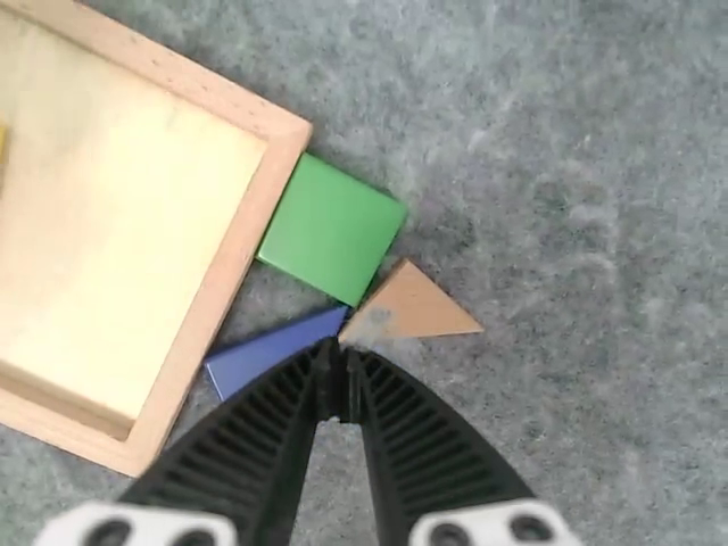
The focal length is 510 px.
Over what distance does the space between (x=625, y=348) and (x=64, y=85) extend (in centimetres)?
20.1

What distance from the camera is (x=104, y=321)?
0.541 ft

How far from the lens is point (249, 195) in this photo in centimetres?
16.2

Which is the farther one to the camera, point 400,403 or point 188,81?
point 188,81

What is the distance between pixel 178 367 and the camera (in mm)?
165

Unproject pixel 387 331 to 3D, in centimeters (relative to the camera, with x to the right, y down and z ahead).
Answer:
(0.4, 1.9, 16.7)

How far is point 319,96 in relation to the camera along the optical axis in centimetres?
16.1

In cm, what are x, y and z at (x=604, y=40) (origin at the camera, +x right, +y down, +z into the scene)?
(7.4, -7.5, 16.6)

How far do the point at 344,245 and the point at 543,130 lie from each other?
0.075 metres

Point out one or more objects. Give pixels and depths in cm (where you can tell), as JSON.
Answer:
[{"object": "dark blue triangle", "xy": [273, 354]}, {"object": "green square", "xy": [332, 228], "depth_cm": 16.3}, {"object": "tan triangle", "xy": [408, 308], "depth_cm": 16.6}]

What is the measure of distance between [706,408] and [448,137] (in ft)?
0.433

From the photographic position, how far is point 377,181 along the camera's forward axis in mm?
166

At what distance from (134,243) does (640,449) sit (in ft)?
0.611

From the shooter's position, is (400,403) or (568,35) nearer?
(400,403)

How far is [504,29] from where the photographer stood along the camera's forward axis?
0.163m

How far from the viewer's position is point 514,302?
0.567 ft

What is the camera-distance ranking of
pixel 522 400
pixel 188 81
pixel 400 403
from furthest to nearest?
pixel 522 400 > pixel 188 81 > pixel 400 403

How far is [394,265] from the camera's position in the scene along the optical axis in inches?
6.67
